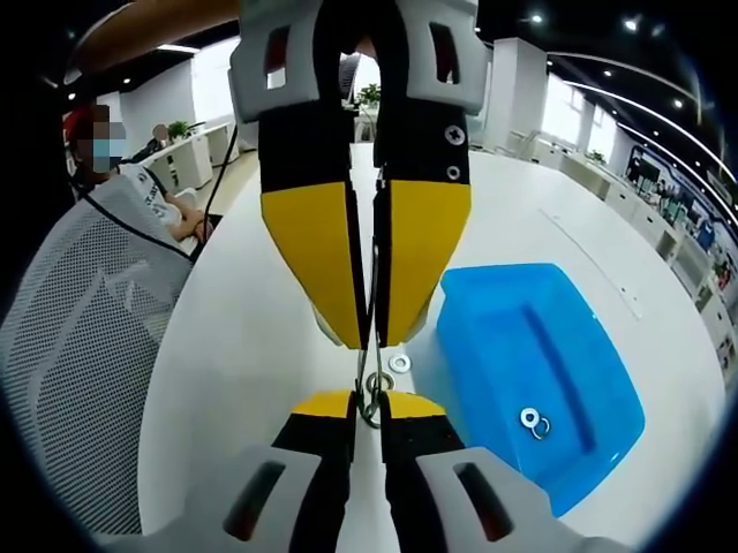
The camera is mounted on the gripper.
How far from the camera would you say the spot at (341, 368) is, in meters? 0.163
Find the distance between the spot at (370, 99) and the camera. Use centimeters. 243.1
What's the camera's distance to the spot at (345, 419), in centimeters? 7.7
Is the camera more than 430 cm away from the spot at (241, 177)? no
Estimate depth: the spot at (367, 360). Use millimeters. 167
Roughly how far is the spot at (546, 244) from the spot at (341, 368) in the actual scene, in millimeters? 332
